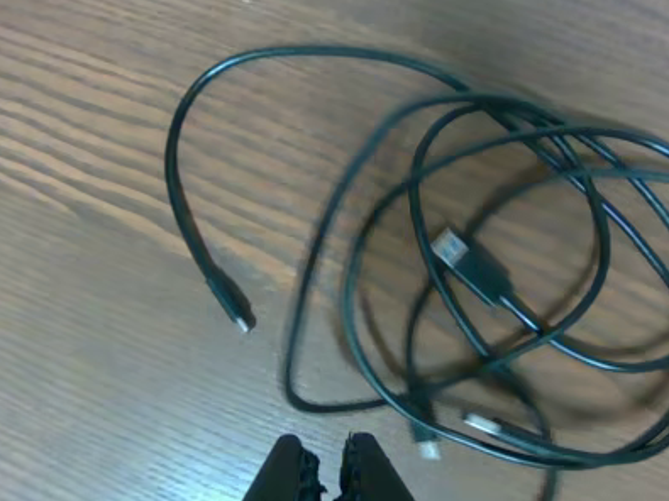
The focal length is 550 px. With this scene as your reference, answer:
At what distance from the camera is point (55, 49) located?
0.933 feet

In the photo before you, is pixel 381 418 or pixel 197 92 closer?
pixel 381 418

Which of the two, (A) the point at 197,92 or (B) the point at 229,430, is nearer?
(B) the point at 229,430

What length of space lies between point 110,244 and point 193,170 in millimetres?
54

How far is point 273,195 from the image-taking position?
268mm

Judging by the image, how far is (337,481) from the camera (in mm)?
244

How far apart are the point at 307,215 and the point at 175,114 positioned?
8.5 centimetres

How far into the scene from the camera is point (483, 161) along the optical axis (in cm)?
27.0

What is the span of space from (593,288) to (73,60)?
0.281 m

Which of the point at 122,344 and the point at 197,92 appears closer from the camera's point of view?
the point at 122,344

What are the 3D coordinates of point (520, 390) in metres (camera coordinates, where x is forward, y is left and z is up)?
(0.250, -0.085, -0.064)

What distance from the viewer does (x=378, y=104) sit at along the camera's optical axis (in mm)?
276

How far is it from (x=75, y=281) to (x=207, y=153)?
0.089m

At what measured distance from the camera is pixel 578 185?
0.266 metres

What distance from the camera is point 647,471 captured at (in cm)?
24.3

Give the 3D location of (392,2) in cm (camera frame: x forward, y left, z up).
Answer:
(28.6, -2.9, 12.7)

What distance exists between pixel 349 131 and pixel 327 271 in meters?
0.071

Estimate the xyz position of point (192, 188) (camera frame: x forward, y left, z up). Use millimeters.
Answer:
(270, 70, 30)

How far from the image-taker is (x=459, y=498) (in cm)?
24.2

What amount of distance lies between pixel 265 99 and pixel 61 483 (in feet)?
0.678

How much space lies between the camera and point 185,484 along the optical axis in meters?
0.244
